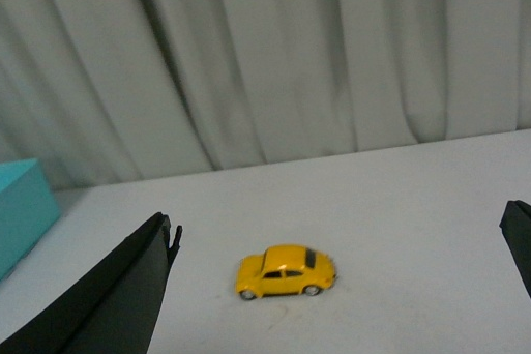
Figure out the three-component gripper-frame offset to the toy located at (291, 268). A rough figure will do. To get to the toy located at (291, 268): 0 cm left, 26 cm down and 21 cm forward.
